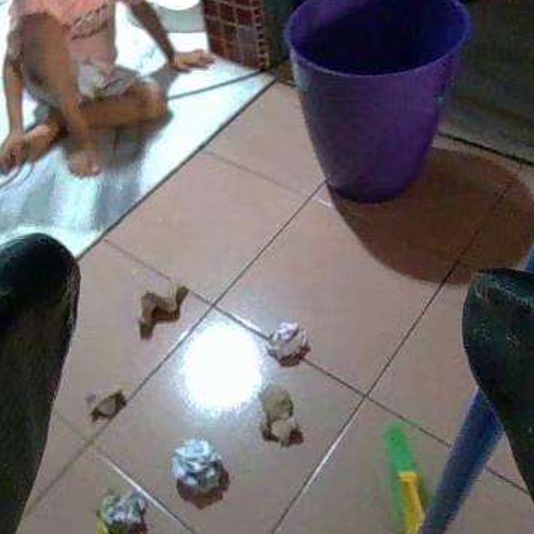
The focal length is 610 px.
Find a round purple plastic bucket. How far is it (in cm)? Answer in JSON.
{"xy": [376, 80], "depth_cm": 82.9}
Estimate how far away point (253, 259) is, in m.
1.015
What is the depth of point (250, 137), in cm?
121.2
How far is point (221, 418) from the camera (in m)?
0.856
